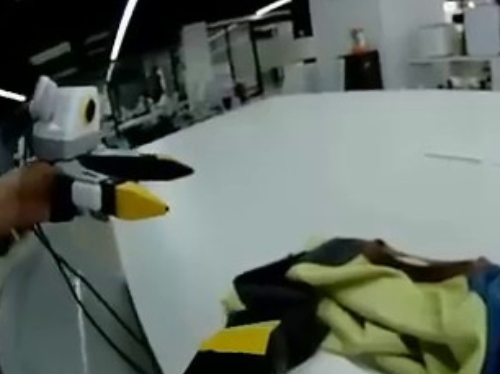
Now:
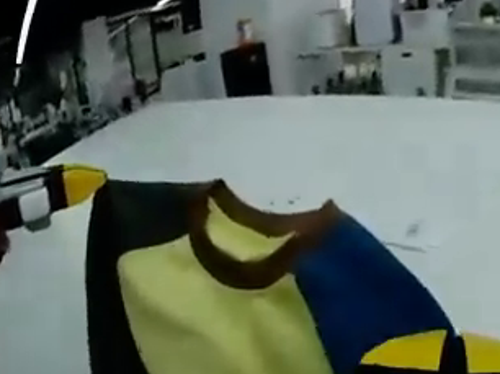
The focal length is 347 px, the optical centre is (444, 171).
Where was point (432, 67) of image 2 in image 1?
out of view
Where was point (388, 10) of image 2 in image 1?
[496, 24]
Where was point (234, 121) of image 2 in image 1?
[376, 106]
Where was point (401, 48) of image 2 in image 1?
out of view
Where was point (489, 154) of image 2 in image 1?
out of view
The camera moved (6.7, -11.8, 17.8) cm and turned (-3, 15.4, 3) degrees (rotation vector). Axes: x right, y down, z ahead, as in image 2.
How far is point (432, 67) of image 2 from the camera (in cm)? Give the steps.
Match in image 1: out of view, so can't triangulate
Depth ≈ 222.6 cm
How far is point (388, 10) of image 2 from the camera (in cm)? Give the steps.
Match in image 1: (496, 24)
Lens distortion: too large to triangulate
Depth ≈ 222.3 cm
